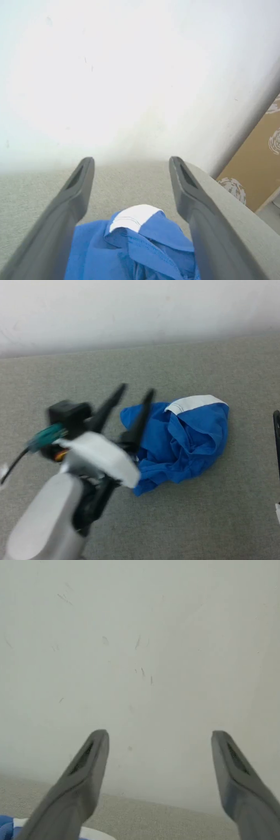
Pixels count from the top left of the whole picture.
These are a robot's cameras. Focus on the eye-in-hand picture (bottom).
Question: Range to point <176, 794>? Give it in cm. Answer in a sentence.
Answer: Along the camera's viewing axis, point <176, 794> is 56.8cm out.

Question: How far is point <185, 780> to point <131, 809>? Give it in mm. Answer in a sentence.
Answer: Taking depth into account, point <185, 780> and point <131, 809> are 173mm apart.

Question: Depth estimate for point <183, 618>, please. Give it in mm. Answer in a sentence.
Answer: The z-distance from the camera to point <183, 618> is 483mm.

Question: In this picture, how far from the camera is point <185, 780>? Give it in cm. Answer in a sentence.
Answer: Relative to the camera, point <185, 780> sits at a depth of 55.6cm.

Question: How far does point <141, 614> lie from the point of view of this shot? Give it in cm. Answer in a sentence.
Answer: From where the picture was taken, point <141, 614> is about 49.6cm away.

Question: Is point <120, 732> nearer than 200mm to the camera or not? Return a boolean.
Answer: false

